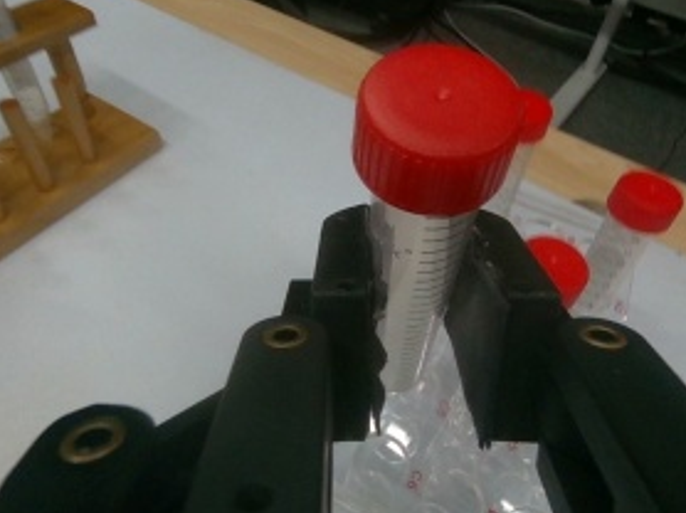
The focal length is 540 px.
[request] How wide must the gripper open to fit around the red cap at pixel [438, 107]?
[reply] 1.6 cm.
